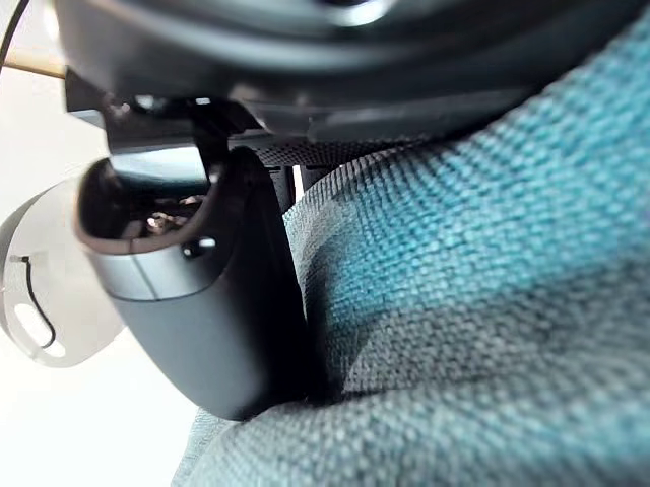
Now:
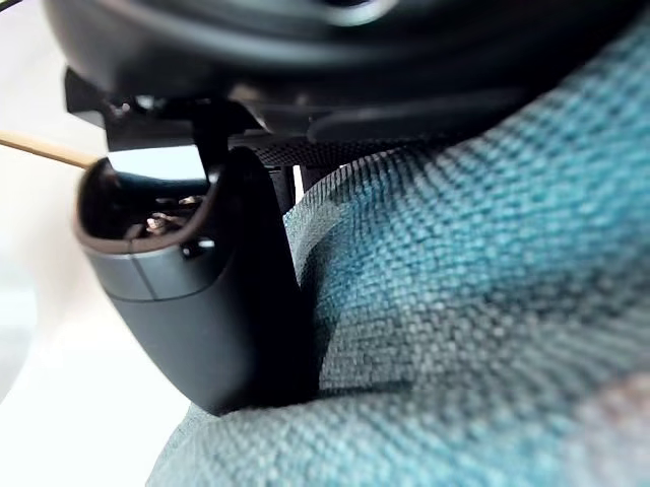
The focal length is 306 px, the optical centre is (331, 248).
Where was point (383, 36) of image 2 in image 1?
on the gripper
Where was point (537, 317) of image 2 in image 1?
moved
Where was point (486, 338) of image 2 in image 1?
moved
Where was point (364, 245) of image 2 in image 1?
moved
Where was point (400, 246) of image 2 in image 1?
moved
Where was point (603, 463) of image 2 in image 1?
out of view
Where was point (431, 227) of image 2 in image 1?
moved
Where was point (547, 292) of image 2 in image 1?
moved
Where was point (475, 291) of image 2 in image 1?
moved
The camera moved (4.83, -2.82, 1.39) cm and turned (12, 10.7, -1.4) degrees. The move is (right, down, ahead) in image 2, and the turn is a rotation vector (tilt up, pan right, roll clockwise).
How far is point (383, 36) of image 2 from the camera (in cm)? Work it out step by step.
Match in image 1: it moves with the camera, so can't triangulate
Depth ≈ 4.2 cm
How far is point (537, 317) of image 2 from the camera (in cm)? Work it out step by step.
Match in image 1: it moved, so can't triangulate
Depth ≈ 4.5 cm
